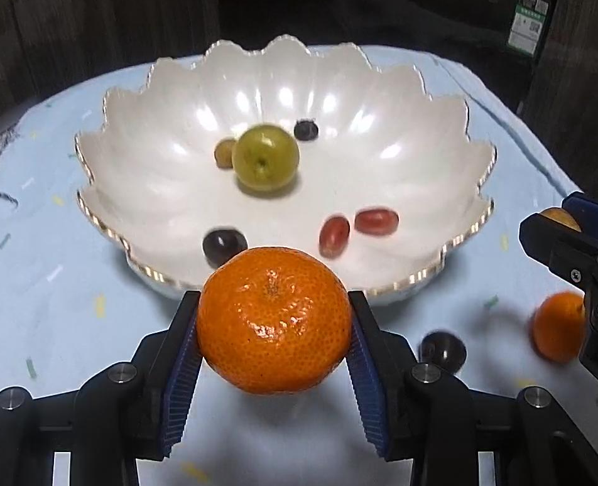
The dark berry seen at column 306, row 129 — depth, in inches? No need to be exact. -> Maybe 13 inches.
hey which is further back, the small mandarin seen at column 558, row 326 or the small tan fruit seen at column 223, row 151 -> The small tan fruit, it's more distant.
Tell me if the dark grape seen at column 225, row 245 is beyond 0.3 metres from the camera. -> Nope.
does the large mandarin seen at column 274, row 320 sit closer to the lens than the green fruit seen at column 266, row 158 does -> Yep.
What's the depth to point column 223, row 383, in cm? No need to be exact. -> It's 20 centimetres away.
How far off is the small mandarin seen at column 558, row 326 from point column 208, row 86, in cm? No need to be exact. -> About 33 centimetres.
